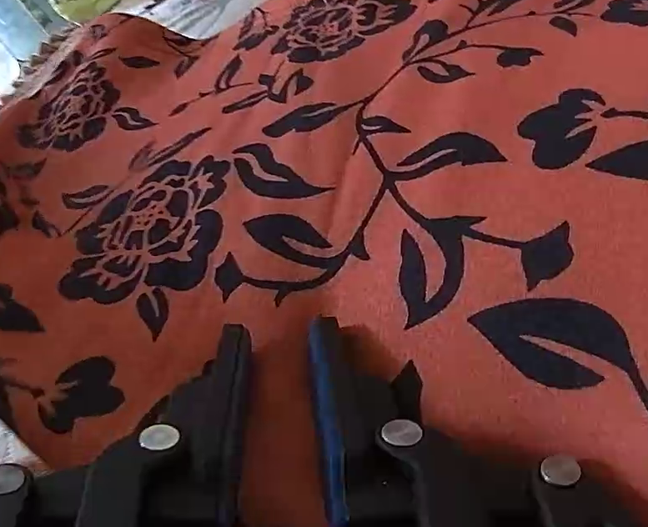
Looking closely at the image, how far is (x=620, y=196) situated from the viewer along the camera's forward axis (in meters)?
0.097

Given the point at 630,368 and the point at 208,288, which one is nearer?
the point at 630,368

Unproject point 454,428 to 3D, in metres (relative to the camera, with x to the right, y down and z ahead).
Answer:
(0.025, 0.031, 0.091)

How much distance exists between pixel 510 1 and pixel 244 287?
0.136m

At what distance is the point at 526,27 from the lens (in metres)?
0.145

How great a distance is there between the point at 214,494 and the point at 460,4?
0.181 m

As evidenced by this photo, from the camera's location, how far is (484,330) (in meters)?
0.098

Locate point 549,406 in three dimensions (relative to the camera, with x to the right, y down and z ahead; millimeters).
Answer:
(41, 27, 85)

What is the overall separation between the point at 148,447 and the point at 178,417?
0.012 meters

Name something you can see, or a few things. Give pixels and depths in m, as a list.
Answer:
- orange flowered garment (519, 200): 0.108 m

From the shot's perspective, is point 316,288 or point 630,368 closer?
point 630,368

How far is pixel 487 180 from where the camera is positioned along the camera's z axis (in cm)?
11.6

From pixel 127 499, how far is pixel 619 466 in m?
0.079

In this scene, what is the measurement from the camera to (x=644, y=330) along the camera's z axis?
0.082 metres

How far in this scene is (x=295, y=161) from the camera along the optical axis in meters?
0.155

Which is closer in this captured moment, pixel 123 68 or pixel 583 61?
pixel 583 61

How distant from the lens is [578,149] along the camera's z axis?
107 millimetres

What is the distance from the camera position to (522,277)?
10.0 cm
